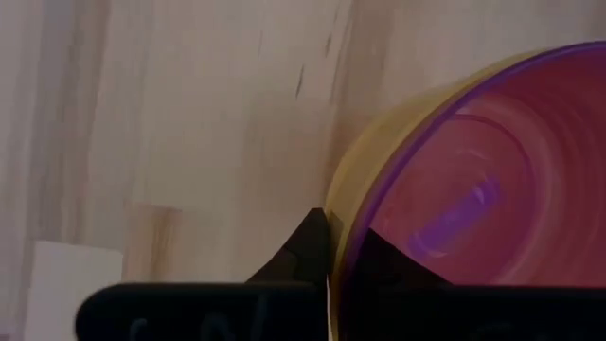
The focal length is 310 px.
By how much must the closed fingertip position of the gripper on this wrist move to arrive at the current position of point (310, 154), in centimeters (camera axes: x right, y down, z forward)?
(-0.8, -2.8, 4.5)

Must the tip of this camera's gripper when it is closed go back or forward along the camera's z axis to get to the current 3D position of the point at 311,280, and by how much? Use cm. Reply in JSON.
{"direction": "back", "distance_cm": 5.0}

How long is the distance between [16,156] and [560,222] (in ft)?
0.80

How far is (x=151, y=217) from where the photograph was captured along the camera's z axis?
0.15 meters

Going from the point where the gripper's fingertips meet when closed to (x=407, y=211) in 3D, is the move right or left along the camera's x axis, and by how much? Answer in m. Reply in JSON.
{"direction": "right", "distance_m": 0.033}

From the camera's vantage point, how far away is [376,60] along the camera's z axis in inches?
5.98

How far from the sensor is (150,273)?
0.15m

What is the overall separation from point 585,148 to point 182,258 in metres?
0.18

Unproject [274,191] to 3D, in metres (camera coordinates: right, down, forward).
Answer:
(-0.016, 0.009, 0.155)

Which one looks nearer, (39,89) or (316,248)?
(316,248)

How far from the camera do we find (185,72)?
142 millimetres

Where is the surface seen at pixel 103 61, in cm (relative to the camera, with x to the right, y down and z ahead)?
(-9.1, -5.1, 13.8)

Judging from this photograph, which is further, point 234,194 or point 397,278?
point 234,194

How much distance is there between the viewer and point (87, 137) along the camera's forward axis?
0.463ft

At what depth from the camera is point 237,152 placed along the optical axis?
0.15m

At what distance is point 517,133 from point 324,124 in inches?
3.23

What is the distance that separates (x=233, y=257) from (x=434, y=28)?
0.506 feet

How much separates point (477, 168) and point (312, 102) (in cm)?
7.9

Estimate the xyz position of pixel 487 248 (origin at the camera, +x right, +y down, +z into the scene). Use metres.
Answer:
(0.080, 0.033, 0.134)

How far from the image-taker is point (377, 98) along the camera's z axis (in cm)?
15.5

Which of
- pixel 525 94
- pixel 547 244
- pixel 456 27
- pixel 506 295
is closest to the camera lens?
pixel 506 295

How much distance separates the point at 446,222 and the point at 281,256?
9.1 centimetres

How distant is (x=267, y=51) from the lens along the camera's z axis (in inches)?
5.72

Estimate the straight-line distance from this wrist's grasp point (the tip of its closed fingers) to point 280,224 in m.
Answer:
0.05

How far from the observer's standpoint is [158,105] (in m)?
0.14

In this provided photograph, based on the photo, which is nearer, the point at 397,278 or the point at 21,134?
the point at 397,278

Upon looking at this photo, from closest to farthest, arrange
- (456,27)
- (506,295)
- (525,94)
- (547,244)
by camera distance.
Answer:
(506,295), (525,94), (547,244), (456,27)
